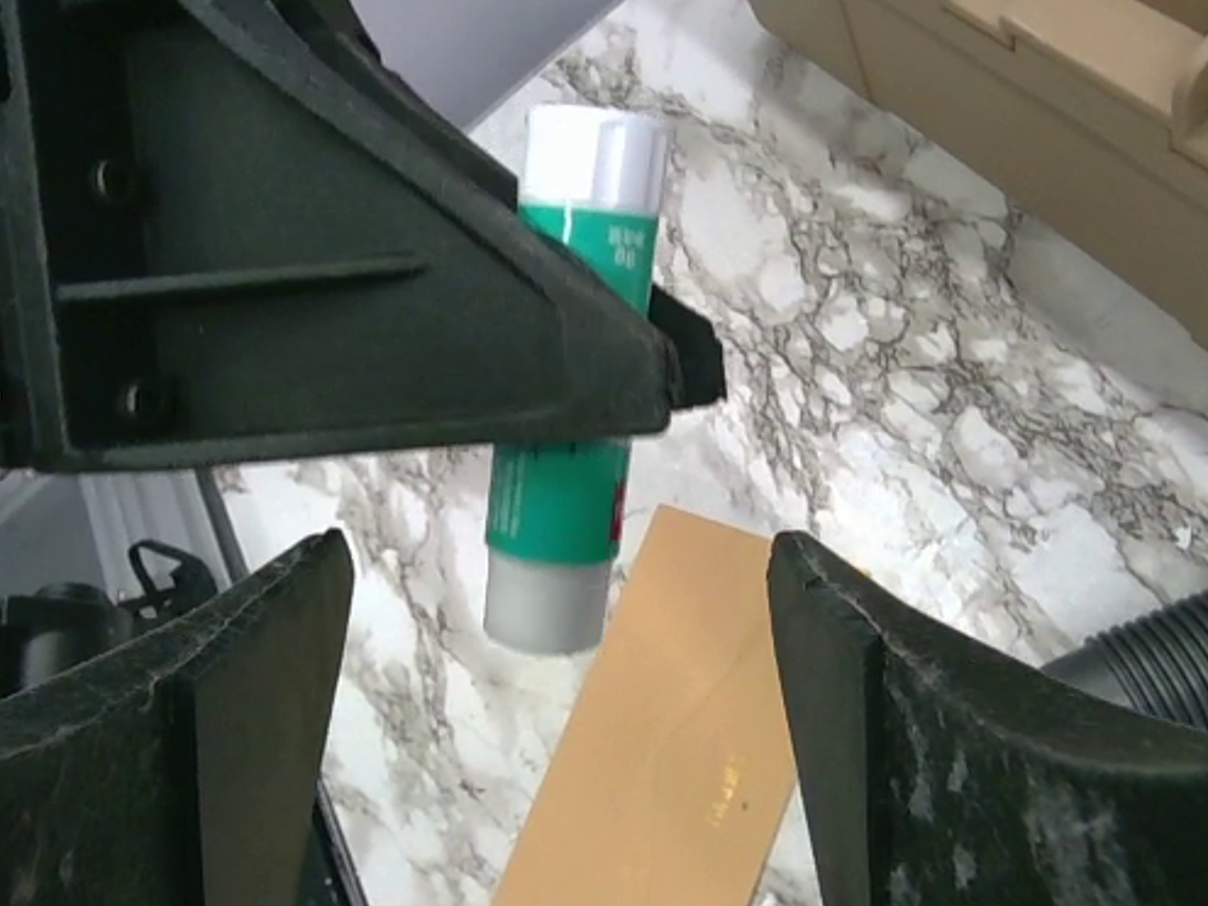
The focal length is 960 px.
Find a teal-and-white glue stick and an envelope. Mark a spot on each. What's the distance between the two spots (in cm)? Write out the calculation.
Teal-and-white glue stick: at (594, 167), depth ≈ 12.0 cm
Envelope: at (625, 887), depth ≈ 41.8 cm
Gap in the image plane ≈ 23.5 cm
Depth gap = 41.8 - 12.0 = 29.8 cm
Distance = √(gap in the image plane² + depth gap²) = √(23.5² + 29.8²) = 38.0 cm
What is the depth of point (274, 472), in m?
0.607
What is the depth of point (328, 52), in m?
0.144
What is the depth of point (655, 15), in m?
0.609
